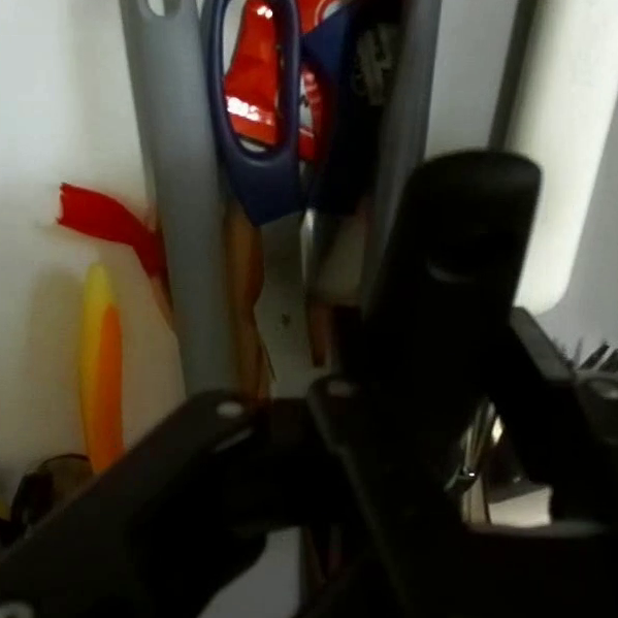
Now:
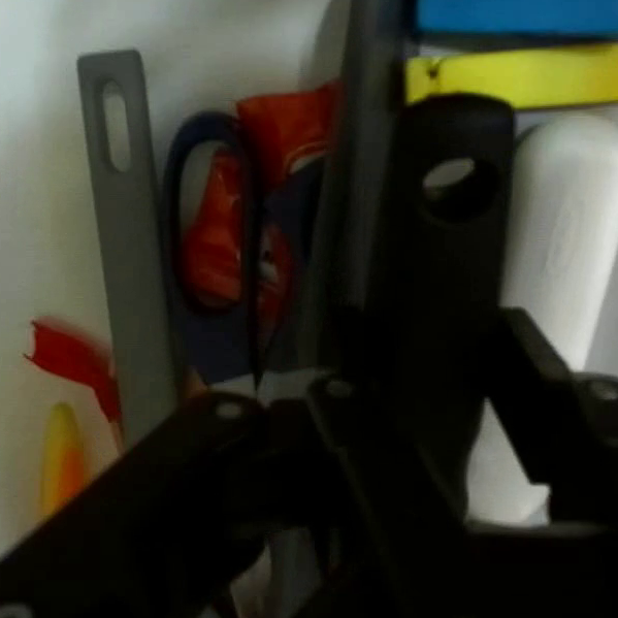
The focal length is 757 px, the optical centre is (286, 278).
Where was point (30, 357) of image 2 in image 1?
[57, 222]
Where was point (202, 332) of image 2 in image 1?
[249, 174]
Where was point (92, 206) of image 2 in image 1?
[120, 60]
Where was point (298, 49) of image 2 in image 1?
out of view
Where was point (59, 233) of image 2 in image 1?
[84, 90]
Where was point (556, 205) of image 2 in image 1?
[580, 23]
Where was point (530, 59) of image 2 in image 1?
out of view
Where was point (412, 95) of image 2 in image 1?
out of view
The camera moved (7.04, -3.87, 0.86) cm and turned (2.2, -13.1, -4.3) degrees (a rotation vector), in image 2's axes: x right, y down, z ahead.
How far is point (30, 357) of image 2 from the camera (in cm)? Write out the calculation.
In image 1: (57, 222)
Lens distortion: small
Corrected for the turn = (57, 222) rotated by (-2.2, 13.1, 4.3) degrees = (240, 243)
Disparity in x = 240 - 30 = 210 px
Pixels from centre = 240 - 286 = -46 px
Depth = (focal length × move right - pixels from centre × move ahead) / disparity = (757 × 7.04 - (-46) × 0.86) / 210 = (5329.28 - (-39.56)) / 210 = 5368.84 / 210 = 25.6 cm
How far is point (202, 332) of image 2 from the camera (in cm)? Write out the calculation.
In image 1: (249, 174)
Lens distortion: small
Corrected for the turn = (249, 174) rotated by (-2.2, 13.1, 4.3) degrees = (430, 206)
Disparity in x = 430 - 202 = 228 px
Pixels from centre = 430 - 286 = 144 px
Depth = (focal length × move right - pixels from centre × move ahead) / disparity = (757 × 7.04 - 144 × 0.86) / 228 = (5329.28 - 123.84) / 228 = 5205.44 / 228 = 22.8 cm
